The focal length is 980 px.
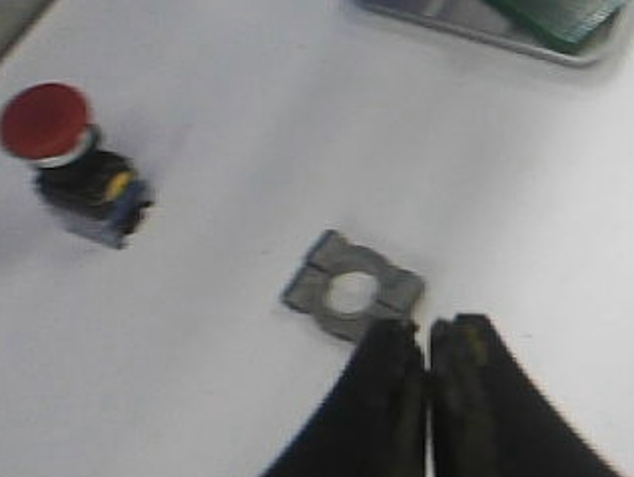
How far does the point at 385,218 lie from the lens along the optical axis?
1.460 feet

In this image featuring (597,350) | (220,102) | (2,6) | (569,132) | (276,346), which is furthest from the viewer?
(2,6)

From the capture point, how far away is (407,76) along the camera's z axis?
0.49 m

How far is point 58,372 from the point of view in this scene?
17.20 inches

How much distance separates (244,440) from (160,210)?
124mm

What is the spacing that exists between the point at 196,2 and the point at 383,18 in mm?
107

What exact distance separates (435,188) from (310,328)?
0.09m

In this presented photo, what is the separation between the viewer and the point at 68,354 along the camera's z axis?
0.44 meters

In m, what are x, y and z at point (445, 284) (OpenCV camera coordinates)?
(0.055, 0.020, 0.421)

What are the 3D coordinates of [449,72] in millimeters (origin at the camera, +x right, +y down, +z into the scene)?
(66, -83, 484)

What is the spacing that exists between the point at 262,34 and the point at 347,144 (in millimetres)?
92

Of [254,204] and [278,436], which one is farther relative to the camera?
[254,204]

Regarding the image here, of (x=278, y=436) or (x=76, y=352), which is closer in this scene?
(x=278, y=436)

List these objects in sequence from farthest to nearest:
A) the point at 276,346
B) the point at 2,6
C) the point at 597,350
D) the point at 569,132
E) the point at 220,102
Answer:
the point at 2,6 → the point at 220,102 → the point at 569,132 → the point at 276,346 → the point at 597,350

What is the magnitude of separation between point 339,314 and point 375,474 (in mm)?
330

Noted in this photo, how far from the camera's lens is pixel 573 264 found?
0.41 meters

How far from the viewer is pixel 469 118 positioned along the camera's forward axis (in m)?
0.47

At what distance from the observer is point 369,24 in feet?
1.68

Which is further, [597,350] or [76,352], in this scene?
[76,352]

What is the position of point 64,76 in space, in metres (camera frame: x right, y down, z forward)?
(-0.132, -0.086, 0.531)

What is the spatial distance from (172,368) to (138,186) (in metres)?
0.09

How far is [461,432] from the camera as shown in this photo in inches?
3.84

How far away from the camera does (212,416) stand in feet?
1.35
